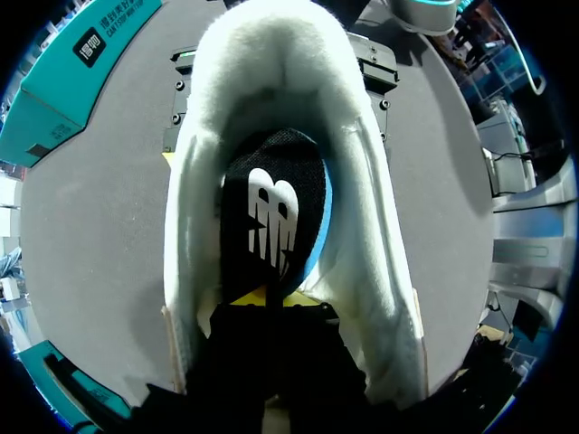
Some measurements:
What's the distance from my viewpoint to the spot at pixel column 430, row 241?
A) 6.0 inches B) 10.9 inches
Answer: A)
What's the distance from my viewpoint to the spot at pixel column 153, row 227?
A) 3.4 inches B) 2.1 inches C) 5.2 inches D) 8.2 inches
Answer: C)
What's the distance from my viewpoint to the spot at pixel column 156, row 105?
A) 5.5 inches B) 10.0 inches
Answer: A)
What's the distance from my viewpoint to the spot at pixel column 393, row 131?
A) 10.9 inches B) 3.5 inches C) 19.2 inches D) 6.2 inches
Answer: D)
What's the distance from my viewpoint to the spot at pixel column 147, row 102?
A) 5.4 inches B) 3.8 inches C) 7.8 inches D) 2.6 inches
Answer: A)
